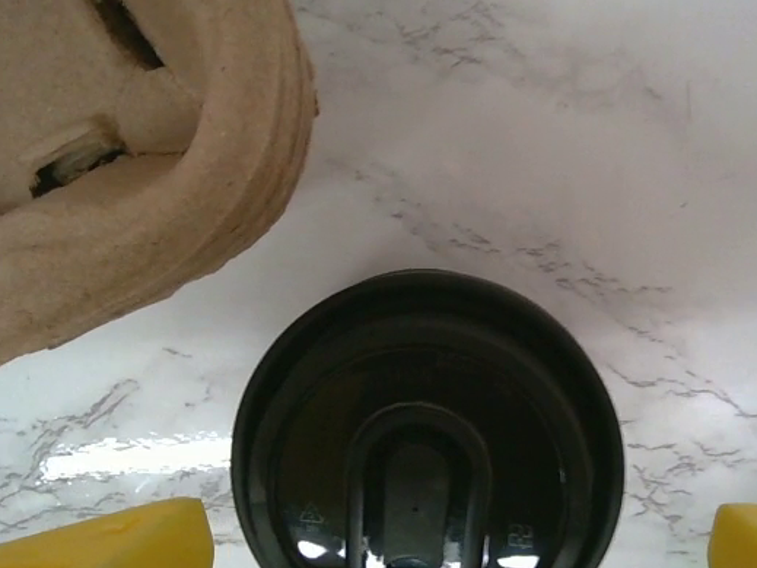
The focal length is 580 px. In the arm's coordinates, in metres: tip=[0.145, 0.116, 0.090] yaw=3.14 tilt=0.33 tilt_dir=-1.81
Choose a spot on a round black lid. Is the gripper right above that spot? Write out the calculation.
Round black lid: at (431, 465)
Where the gripper would land: (451, 464)
Offset right in the picture: about -0.005 m
Offset up in the picture: about -0.001 m
Picture right, in the arm's axes = (cos(yaw), sin(yaw)) = (cos(3.14), sin(3.14)) = (-1.000, 0.002)
Picture up, in the arm's axes = (-sin(yaw), cos(yaw)) = (-0.002, -1.000)
Move = offset right * picture right + offset up * picture up = -0.005 * (-1.000, 0.002) + (-0.001) * (-0.002, -1.000) = (0.005, 0.001) m
Goal = tip + move = (0.145, 0.116) + (0.005, 0.001) = (0.150, 0.117) m
Distance to move = sqrt(0.005^2 + 0.001^2) = 0.005 m
Lined up (within 0.02 m)? 0.005 < 0.02, so yes
